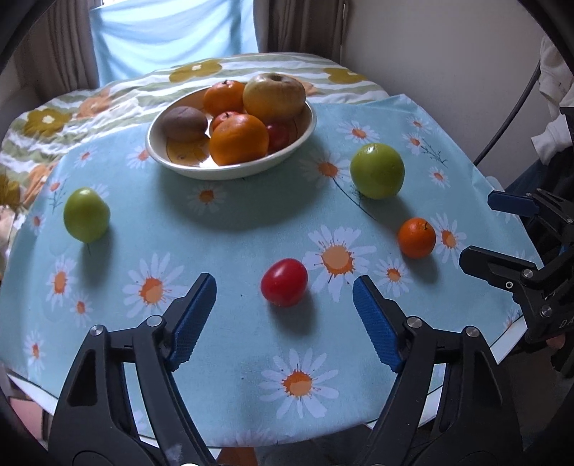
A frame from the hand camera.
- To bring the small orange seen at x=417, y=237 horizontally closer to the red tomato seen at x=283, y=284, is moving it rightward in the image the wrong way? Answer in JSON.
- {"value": "yes"}
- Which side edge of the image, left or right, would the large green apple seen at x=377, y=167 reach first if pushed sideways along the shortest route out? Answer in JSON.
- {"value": "right"}
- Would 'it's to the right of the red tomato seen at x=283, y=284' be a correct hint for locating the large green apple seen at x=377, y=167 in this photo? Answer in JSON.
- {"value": "yes"}
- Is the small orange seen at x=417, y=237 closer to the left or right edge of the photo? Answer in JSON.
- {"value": "right"}
